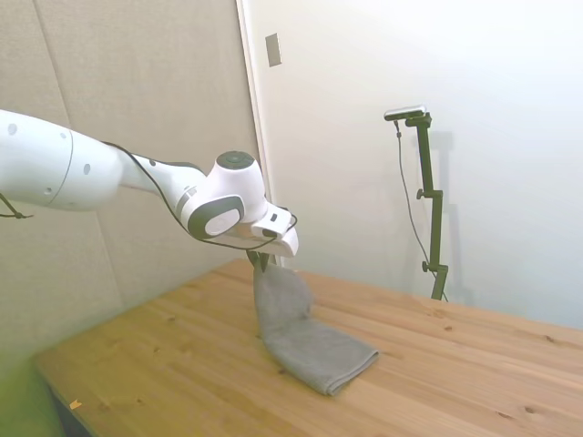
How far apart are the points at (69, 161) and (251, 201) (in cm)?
31.9
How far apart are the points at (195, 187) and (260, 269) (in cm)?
31.7
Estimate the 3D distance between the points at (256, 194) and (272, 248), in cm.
16.4
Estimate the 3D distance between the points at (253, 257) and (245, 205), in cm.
21.0
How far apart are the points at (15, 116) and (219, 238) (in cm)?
47.3
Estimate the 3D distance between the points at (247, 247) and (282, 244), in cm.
9.6
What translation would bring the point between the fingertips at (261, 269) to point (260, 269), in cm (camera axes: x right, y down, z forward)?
-0.4, 0.1, -1.2
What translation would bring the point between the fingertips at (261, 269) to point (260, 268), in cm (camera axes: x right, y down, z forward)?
-0.1, -0.5, -2.1
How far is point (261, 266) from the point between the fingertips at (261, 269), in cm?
3.0
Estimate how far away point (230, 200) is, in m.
0.651
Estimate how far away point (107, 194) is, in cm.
49.6
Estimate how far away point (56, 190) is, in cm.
44.6
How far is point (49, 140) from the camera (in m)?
0.432
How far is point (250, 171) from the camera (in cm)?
65.7
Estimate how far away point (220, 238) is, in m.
0.836
